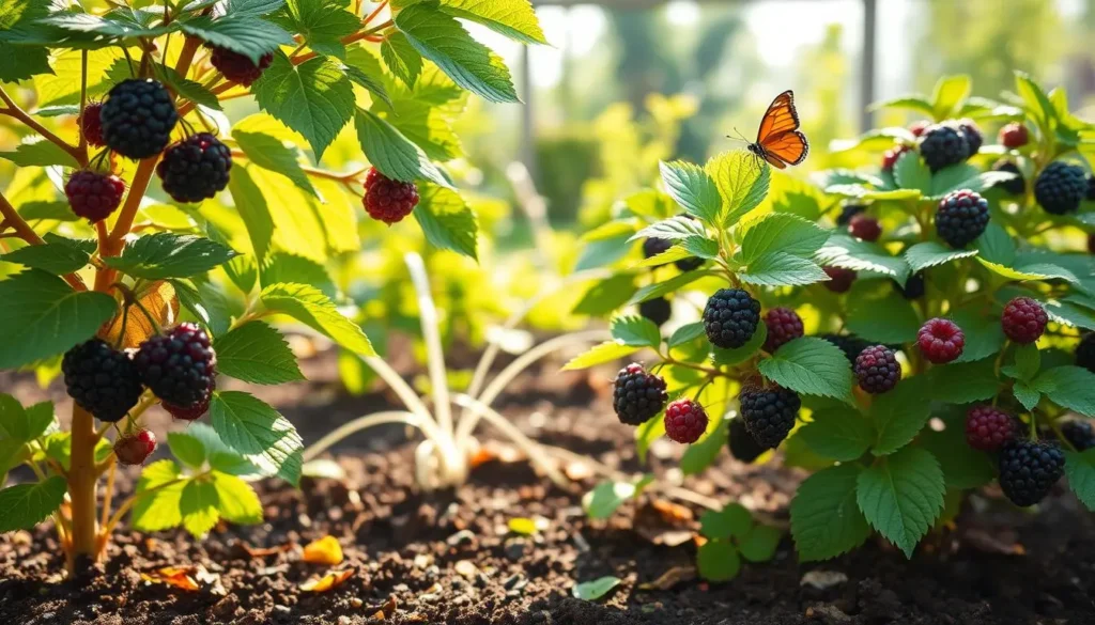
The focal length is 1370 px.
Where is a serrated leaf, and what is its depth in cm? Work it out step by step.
Position in the image: (903, 496)
Endpoints: (894, 543), (912, 447)
Apparent size = sqrt((912 - 894)**2 + (543 - 447)**2) = 98 px
True size ~ 3.6 cm
Distance from the camera = focal length * true size / apparent size = 1370 * 3.6 / 98 = 50.3 cm
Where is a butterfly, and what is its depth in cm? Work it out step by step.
Position in the image: (781, 134)
Endpoints: (780, 168), (784, 91)
Apparent size = sqrt((784 - 780)**2 + (168 - 91)**2) = 77 px
True size ~ 2.9 cm
Distance from the camera = focal length * true size / apparent size = 1370 * 2.9 / 77 = 51.6 cm
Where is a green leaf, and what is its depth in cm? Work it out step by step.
Position in the image: (170, 256)
Endpoints: (105, 261), (235, 252)
Apparent size = sqrt((235 - 105)**2 + (261 - 252)**2) = 130 px
True size ~ 4.2 cm
Distance from the camera = focal length * true size / apparent size = 1370 * 4.2 / 130 = 44.3 cm
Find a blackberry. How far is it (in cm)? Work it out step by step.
Position in the image: (179, 365)
Endpoints: (167, 332), (194, 406)
Apparent size = sqrt((194 - 167)**2 + (406 - 332)**2) = 79 px
True size ~ 2.4 cm
Distance from the camera = focal length * true size / apparent size = 1370 * 2.4 / 79 = 41.6 cm
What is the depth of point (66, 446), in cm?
52.2
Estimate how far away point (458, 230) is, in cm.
51.5
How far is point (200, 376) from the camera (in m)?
0.43
